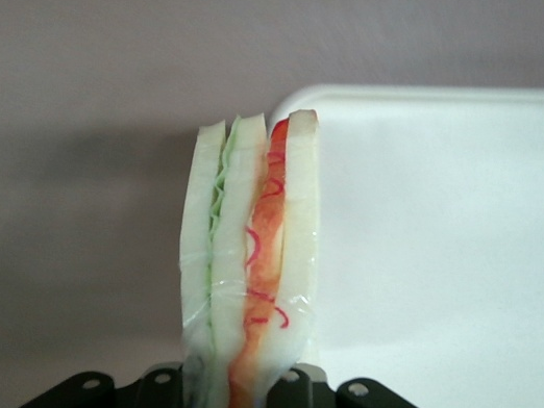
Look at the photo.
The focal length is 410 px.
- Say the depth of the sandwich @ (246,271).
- about 12.2cm
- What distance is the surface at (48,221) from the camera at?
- about 24.7cm
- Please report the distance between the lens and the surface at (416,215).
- about 25.0cm
